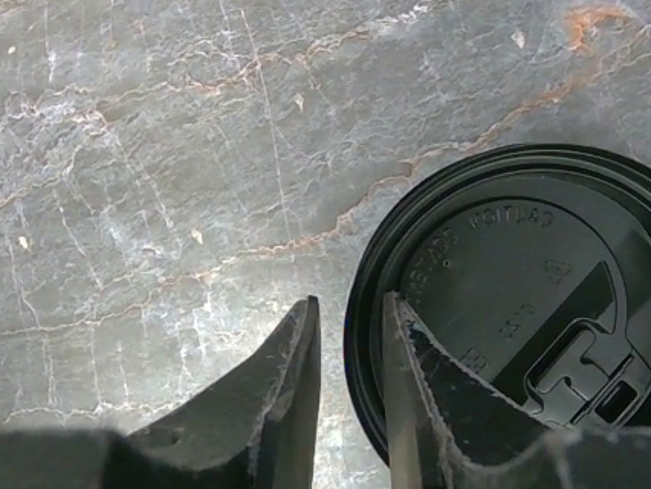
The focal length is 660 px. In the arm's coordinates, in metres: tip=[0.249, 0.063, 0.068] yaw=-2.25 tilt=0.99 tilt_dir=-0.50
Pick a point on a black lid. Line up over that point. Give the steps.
Black lid: pixel (552, 255)
Where the gripper would land: (373, 310)
Error right in the image ≈ 0.045 m
Error up in the image ≈ 0.013 m
Image right, in the arm's axes = (cos(yaw), sin(yaw)) = (cos(-2.25), sin(-2.25)) = (-0.628, -0.778)
Image up, in the arm's axes = (-sin(yaw), cos(yaw)) = (0.778, -0.628)
Move = error right · image right + error up · image up = 0.045 · (-0.628, -0.778) + 0.013 · (0.778, -0.628) = (-0.018, -0.043) m
Goal = tip + move = (0.249, 0.063) + (-0.018, -0.043) = (0.231, 0.020) m
Length of the move = √((-0.018)² + (-0.043)²) = 0.047 m
Lined up already (within 0.02 m)? 0.047 ≥ 0.02, so no
